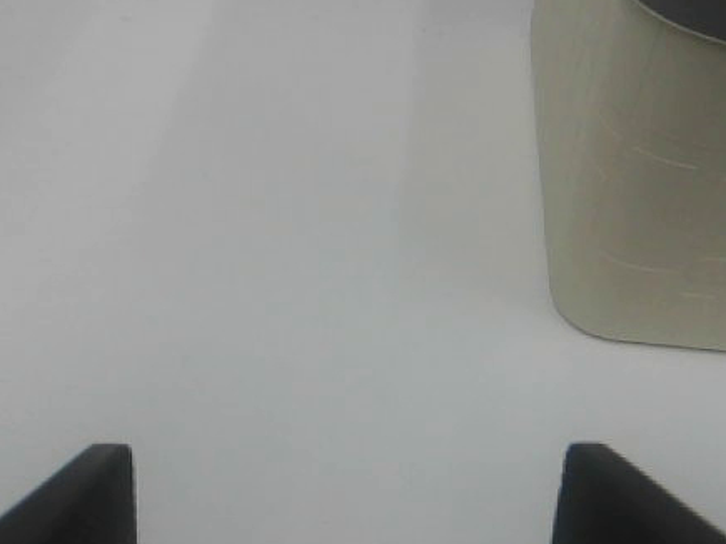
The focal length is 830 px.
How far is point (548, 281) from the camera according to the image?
0.492 m

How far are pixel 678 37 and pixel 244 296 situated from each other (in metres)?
0.258

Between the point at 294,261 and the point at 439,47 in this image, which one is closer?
the point at 294,261

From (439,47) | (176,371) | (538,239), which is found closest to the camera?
(176,371)

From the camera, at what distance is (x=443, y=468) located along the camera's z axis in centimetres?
40.7

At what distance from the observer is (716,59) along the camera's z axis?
1.048 feet

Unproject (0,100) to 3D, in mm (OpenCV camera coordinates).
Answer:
(-245, -116, 567)

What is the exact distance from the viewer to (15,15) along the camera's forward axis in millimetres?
634

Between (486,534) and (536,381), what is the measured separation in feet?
0.307

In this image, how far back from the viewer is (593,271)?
432 millimetres

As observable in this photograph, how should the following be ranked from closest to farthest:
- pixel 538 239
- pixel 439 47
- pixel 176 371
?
pixel 176 371 → pixel 538 239 → pixel 439 47

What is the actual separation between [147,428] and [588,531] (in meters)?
0.334

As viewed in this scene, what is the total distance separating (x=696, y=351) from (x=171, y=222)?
0.311m

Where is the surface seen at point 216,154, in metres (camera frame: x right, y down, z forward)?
(-0.096, -0.077, 0.547)

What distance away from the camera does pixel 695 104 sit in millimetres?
338

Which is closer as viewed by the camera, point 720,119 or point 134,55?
point 720,119

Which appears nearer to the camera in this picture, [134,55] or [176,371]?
[176,371]

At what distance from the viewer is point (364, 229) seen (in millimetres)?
511

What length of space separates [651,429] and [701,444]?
2.5 cm

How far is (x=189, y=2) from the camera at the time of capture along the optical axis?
0.662m

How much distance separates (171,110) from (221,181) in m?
0.078

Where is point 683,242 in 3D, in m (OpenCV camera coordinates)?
(0.150, -0.014, 0.398)

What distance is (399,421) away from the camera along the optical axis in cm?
42.3
